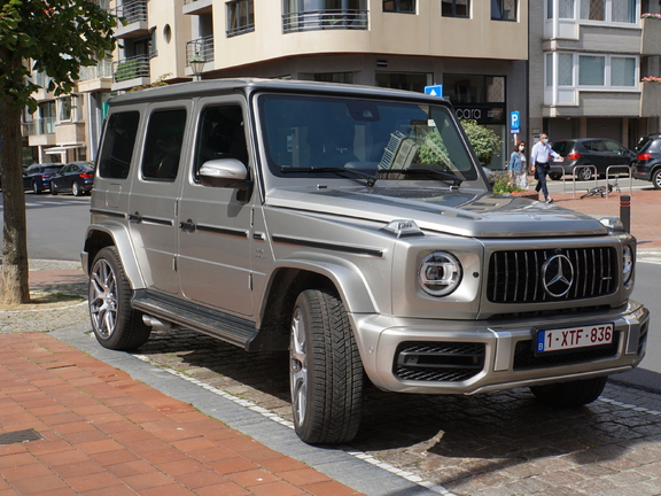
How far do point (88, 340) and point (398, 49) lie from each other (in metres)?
30.7

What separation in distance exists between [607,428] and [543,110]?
131 ft

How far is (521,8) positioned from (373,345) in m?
38.8

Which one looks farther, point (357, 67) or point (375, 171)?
point (357, 67)

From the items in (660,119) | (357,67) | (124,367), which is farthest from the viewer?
(660,119)

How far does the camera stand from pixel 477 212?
4.57 meters

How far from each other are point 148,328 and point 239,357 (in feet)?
2.41

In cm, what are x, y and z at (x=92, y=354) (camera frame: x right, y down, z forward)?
(-187, 83, 713)

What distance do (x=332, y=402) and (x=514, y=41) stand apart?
38044 mm

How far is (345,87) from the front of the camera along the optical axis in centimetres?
592

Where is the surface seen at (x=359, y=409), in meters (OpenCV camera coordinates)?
(0.15, 0.81, 4.55)

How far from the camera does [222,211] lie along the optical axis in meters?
5.67

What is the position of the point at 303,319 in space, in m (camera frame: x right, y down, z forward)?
(-0.14, 0.37, 4.69)

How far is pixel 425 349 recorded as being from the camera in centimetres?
425

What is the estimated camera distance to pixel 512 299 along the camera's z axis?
14.3 ft

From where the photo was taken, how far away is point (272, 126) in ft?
18.2

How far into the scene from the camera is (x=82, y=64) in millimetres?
9626

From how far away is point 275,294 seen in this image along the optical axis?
513 centimetres

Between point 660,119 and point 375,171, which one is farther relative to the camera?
point 660,119

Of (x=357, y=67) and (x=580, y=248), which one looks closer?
(x=580, y=248)

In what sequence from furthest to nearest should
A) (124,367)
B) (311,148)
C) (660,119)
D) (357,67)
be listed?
(660,119) > (357,67) > (124,367) > (311,148)

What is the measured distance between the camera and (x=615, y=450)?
473 centimetres

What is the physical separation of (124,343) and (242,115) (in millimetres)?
2380
